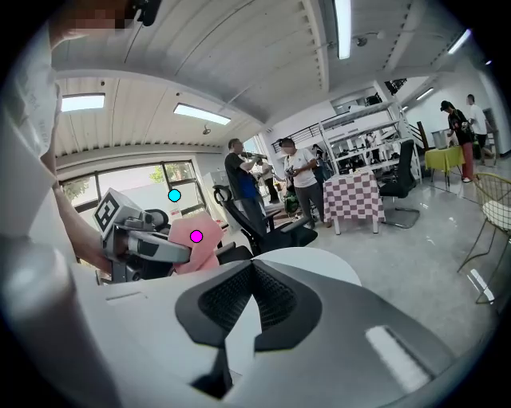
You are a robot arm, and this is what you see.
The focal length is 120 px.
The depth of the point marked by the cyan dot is 3.0 m.
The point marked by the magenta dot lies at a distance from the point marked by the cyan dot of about 3.5 m.
